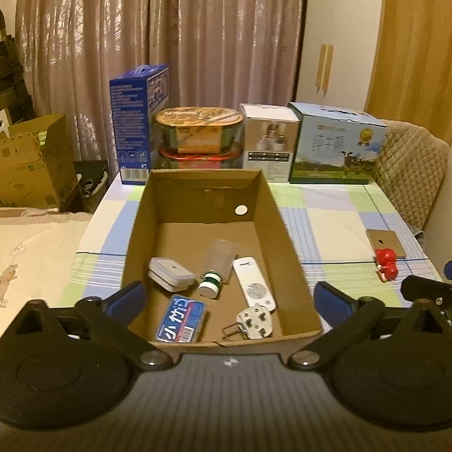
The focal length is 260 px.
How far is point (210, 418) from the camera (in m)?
0.04
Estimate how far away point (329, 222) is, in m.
0.59
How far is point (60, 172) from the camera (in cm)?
104.9
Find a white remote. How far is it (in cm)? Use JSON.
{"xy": [256, 292], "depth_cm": 40.6}
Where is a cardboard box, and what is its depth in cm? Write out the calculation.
Pixel: (270, 130)
Edge pixels: (240, 142), (295, 144)
Span in pixels = sqrt((295 - 240)^2 + (144 - 142)^2) = 55 px
True span: about 13.9 cm
Depth = focal length * true span / span in pixels = 260 * 13.9 / 55 = 65.7 cm
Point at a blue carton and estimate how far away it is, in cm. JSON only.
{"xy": [181, 325], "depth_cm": 33.4}
